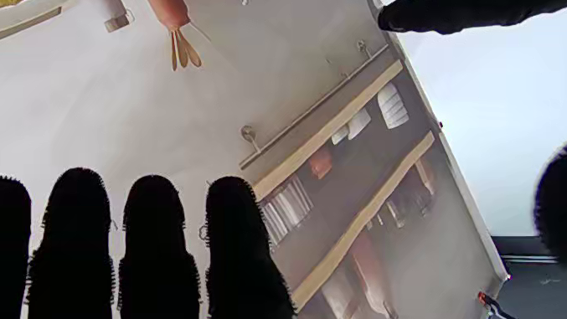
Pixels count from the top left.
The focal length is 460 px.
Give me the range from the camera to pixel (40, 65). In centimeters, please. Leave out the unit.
63.0
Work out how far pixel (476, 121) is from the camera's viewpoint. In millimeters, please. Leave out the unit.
2463
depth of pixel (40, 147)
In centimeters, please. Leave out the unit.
61.7
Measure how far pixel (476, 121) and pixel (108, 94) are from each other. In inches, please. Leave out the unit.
83.2
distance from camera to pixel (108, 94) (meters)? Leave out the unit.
0.700
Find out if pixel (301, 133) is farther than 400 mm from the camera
yep
